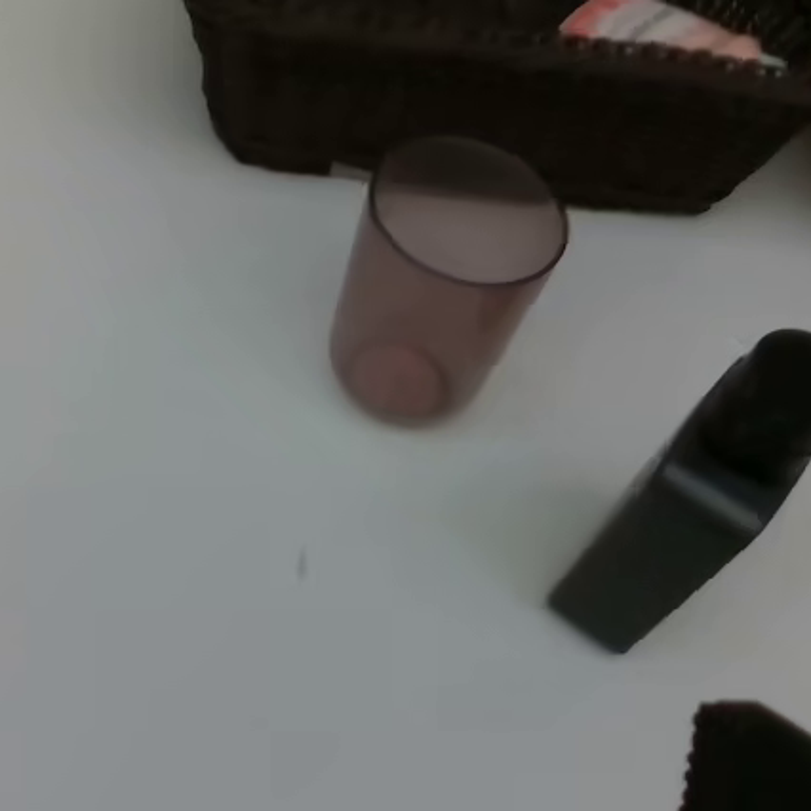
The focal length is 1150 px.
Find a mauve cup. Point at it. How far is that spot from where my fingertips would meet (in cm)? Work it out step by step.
Where the fingertips would meet: at (311, 743), depth ≈ 12.4 cm
Mauve cup: at (463, 229), depth ≈ 38.5 cm
Forward = object depth - fingertip depth = 38.5 - 12.4 = 26.1 cm
Right of the fingertips ≈ 5.8 cm
Down from the fingertips ≈ -10.8 cm
Straight-line distance = √(forward² + right² + down²) = √(26.1² + 5.8² + (-10.8)²) = 28.8 cm
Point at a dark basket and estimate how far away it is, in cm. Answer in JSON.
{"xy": [315, 84], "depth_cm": 45.4}
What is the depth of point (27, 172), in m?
0.487
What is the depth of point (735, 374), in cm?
32.5
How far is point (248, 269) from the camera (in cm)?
48.1
